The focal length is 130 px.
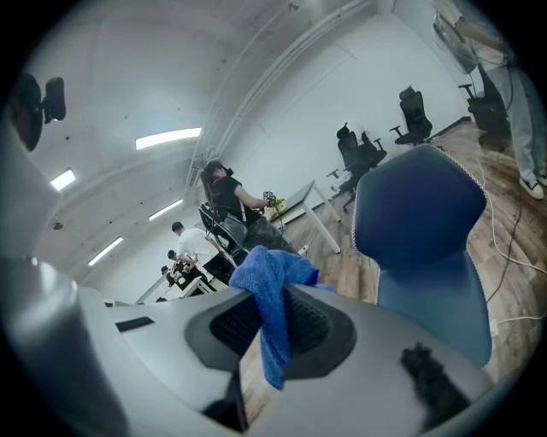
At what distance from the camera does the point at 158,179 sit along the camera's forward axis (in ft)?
8.58

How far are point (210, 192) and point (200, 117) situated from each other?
9.281ft

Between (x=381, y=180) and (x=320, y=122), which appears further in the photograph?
(x=320, y=122)

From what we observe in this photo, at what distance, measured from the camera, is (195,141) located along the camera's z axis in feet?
8.68

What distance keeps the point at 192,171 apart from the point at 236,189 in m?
3.06

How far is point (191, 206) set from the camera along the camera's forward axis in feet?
14.73

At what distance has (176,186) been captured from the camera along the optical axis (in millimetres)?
3400

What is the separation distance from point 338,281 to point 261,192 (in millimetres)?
3039

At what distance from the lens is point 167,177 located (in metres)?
2.83

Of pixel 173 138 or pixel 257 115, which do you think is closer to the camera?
pixel 173 138

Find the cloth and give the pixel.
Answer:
(271, 295)

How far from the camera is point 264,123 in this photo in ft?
8.29

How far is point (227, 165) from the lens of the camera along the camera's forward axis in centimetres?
365.9

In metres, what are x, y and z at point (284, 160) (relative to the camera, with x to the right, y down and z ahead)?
(0.193, -1.349, 2.792)

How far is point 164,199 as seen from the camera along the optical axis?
337.6cm

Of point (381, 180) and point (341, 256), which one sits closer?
point (381, 180)

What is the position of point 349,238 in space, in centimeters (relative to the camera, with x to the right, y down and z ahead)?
(85.5, 22.3, 137.3)

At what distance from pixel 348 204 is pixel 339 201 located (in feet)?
1.67
